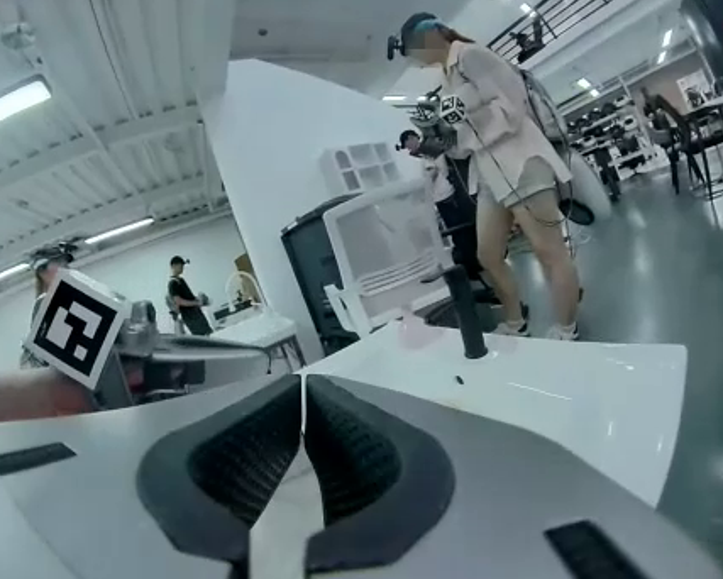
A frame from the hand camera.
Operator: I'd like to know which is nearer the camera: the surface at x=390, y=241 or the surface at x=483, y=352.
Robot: Looks like the surface at x=483, y=352.
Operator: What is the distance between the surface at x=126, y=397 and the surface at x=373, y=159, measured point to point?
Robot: Best guess: 3.463 m.
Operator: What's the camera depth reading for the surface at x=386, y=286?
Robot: I'd estimate 1.044 m.
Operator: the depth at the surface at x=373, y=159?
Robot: The surface at x=373, y=159 sits about 3.101 m away.
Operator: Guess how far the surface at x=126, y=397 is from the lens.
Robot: 0.141 m.
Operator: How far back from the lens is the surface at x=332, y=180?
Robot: Approximately 2.903 m.
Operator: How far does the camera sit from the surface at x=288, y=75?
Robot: Approximately 2.719 m.
